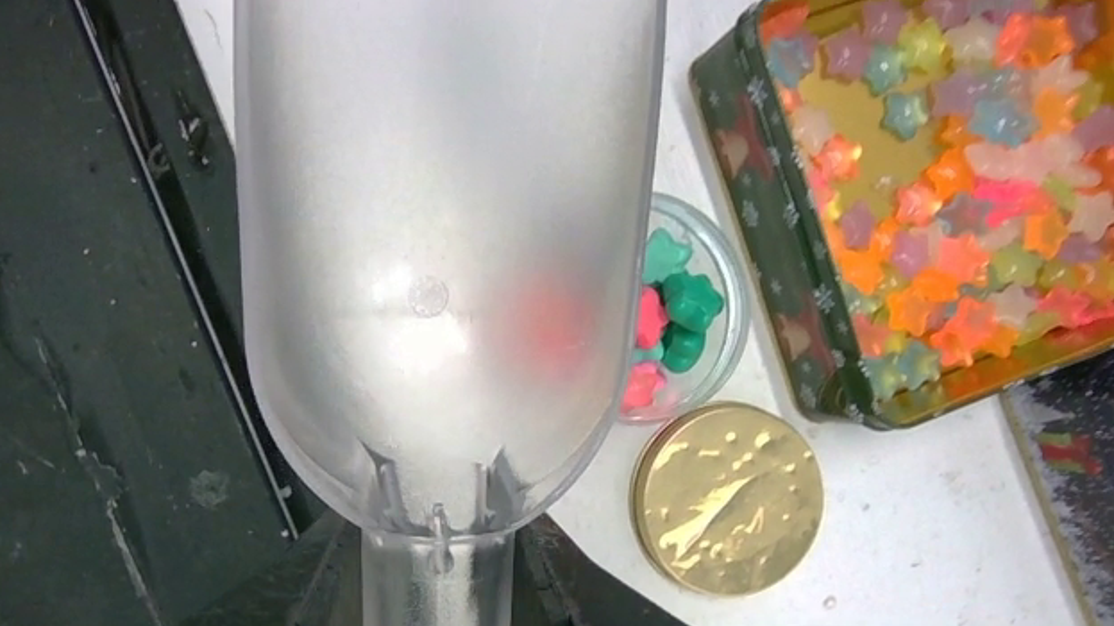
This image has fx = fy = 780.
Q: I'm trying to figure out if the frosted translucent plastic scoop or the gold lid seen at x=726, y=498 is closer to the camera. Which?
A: frosted translucent plastic scoop
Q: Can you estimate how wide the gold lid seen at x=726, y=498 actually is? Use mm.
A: 86
